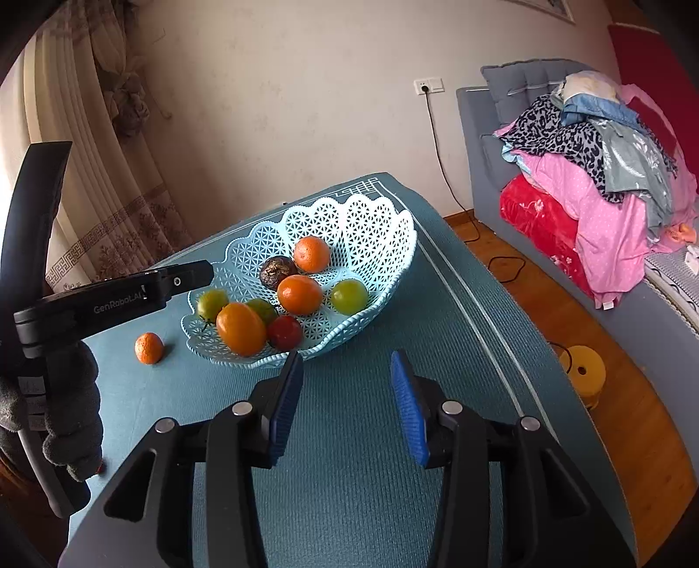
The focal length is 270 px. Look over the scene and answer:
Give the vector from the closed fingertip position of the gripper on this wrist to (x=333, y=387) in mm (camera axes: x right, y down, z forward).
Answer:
(-11, 33, 52)

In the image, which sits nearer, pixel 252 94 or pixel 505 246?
pixel 252 94

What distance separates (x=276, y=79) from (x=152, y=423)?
1456 mm

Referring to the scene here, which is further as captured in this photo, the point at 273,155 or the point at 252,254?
the point at 273,155

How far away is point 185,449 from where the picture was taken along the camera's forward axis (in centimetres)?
6.1

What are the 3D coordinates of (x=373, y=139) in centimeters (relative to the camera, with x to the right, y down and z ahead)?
(14.2, -80.7, 129.0)

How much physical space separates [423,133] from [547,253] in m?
0.93

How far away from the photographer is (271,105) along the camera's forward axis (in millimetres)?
1095

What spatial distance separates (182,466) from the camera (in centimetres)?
5.5

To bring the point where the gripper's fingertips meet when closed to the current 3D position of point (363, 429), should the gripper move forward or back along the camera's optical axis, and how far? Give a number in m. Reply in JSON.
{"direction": "forward", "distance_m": 0.021}

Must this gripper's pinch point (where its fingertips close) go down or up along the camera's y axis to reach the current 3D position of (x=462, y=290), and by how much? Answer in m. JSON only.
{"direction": "up", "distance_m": 0.035}

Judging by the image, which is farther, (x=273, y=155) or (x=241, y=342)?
(x=273, y=155)

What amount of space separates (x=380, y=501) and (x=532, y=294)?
1.27 m

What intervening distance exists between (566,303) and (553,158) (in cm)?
65.2

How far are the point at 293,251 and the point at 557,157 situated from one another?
1.18 meters

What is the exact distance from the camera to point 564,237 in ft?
2.78

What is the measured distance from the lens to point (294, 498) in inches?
4.83

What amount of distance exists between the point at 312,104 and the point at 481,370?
4.653ft

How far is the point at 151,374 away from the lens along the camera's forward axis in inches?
9.55

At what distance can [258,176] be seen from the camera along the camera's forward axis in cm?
129.8

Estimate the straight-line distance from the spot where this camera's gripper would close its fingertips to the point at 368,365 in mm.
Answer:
63

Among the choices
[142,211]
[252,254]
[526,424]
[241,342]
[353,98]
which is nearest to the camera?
[526,424]

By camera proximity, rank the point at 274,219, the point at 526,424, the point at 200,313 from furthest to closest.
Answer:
the point at 274,219, the point at 200,313, the point at 526,424

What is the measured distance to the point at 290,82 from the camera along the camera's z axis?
1.04 meters

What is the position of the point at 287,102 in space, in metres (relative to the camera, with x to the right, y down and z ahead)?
(-0.304, -0.943, 1.102)

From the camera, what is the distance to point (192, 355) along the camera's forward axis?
0.25m

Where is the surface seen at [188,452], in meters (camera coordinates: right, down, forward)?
(-0.049, 0.051, 0.061)
